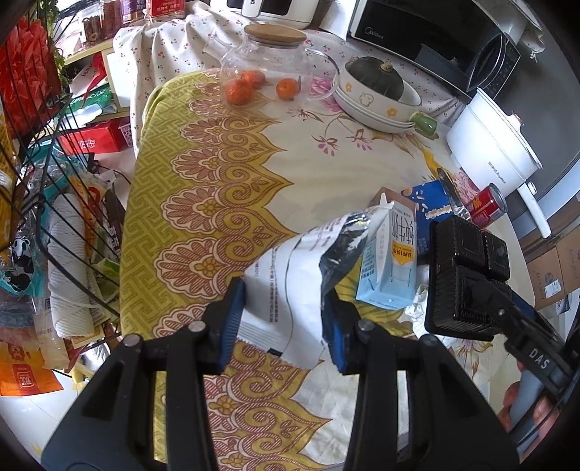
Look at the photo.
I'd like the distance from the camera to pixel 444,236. 15.5 cm
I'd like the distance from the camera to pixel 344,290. 19.2 cm
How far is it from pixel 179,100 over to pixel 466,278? 40.6 cm
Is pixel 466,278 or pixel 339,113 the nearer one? Pixel 466,278
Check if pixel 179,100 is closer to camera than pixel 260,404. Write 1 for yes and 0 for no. 0
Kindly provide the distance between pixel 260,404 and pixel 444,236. 20.7 cm
